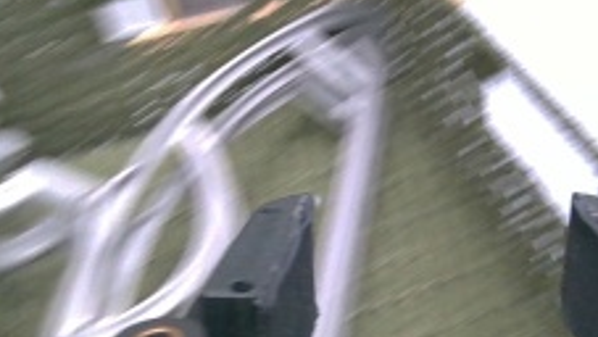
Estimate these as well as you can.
### Give the depth of pixel (441, 154) relative to the camera.
Approximately 340 millimeters

### Give the depth of pixel (430, 25) relative to the camera.
Approximately 306 millimeters

### Give the depth of pixel (61, 127) relative to the camera.
Approximately 375 millimeters

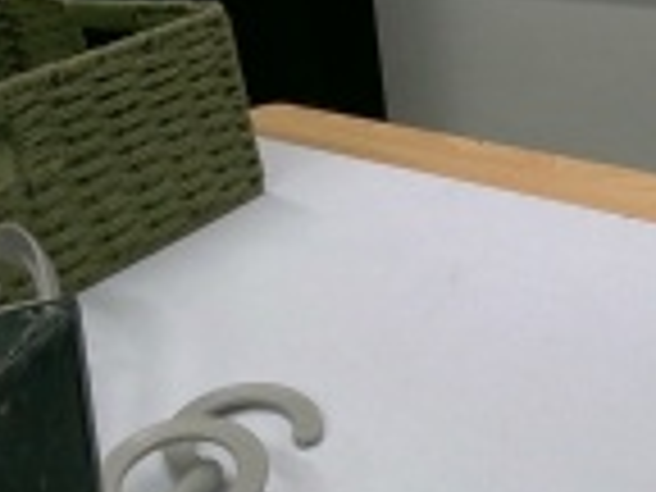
### Give the depth of pixel (11, 20) relative to the camera.
Approximately 762 millimeters

### Give the depth of pixel (207, 148) relative to the camera.
Approximately 600 millimeters

### Give the depth of pixel (530, 257) relative to the camera.
Approximately 506 millimeters

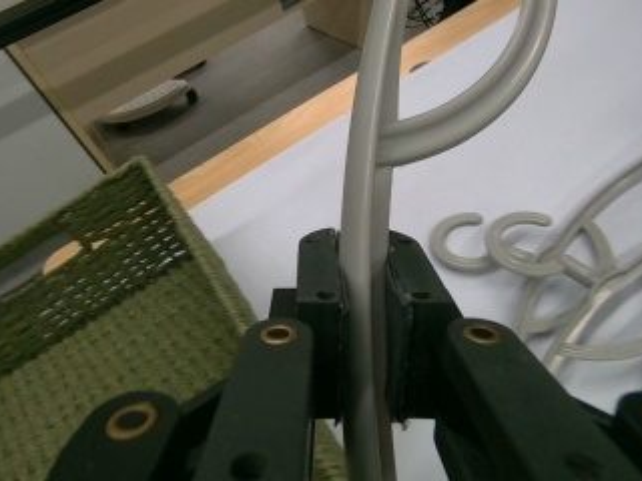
### Give the depth of pixel (374, 297) relative to the camera.
Approximately 90 millimeters

### Give the depth of pixel (113, 39) relative to the camera.
Approximately 1250 millimeters

### Give the depth of pixel (243, 309) relative to the camera.
Approximately 249 millimeters

